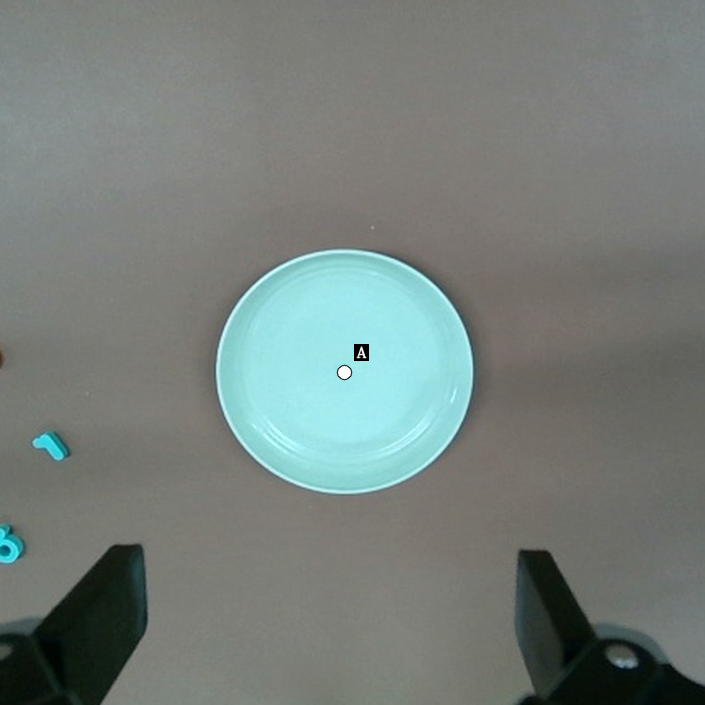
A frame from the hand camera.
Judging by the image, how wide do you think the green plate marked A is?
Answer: approximately 199 mm
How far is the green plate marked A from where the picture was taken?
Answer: approximately 510 mm
